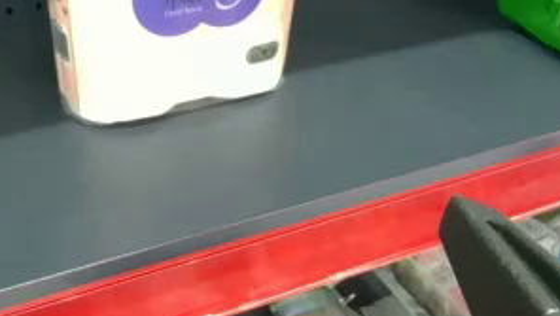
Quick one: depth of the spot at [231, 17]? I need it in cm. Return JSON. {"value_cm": 40.4}
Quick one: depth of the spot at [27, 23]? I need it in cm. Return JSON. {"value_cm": 51.7}
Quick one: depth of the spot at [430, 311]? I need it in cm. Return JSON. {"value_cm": 84.6}
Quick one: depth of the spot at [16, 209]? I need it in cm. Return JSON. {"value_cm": 32.9}
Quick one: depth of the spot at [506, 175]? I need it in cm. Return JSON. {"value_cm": 41.8}
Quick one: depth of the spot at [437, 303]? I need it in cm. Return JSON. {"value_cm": 84.3}
